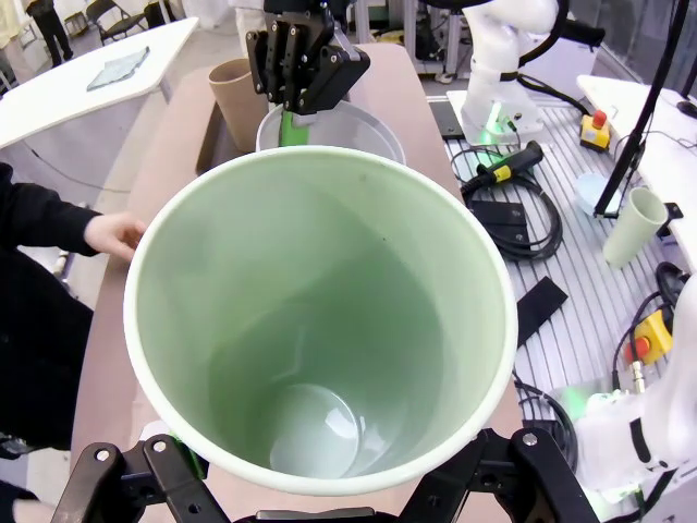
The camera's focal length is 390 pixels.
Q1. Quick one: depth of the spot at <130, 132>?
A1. The camera is 230.4 centimeters from the spot at <130, 132>.

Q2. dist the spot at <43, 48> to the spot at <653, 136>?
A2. Estimated: 645.6 centimeters.

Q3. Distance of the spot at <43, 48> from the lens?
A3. Depth: 375.9 centimeters.

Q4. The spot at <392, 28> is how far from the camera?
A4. 235.6 centimeters, roughly.

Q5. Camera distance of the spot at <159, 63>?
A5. That's 104.8 centimeters.

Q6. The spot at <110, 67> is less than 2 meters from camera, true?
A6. Yes

